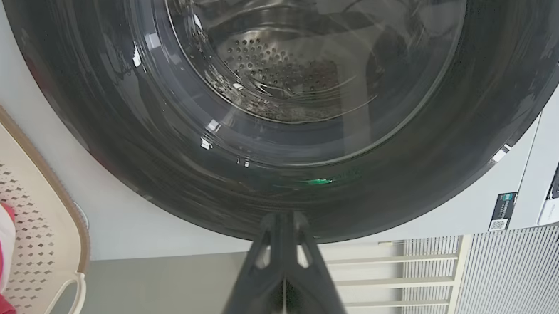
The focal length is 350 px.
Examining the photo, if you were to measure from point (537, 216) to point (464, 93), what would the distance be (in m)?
0.253

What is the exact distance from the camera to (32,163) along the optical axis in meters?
0.434

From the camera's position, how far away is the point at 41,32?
33.7 cm

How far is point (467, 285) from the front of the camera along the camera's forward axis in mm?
1686

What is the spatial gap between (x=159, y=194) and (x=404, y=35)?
0.332 m

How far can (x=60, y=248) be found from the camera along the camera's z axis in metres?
0.457

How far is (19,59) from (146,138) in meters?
0.167

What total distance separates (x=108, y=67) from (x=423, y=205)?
375mm

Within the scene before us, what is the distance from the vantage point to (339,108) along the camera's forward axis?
415mm

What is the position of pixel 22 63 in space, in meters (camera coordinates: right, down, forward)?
(-0.289, -0.106, 0.389)

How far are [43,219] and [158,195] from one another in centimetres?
17.6

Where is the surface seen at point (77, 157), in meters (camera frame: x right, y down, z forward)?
(-0.264, 0.001, 0.454)

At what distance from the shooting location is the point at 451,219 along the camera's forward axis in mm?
474

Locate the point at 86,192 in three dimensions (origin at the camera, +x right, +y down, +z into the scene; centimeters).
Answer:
(-27.0, 5.0, 48.6)

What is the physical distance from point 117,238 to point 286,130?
0.316 meters

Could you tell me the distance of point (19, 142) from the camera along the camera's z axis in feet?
1.355

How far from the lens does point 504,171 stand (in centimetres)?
43.0

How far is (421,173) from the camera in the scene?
1.285ft
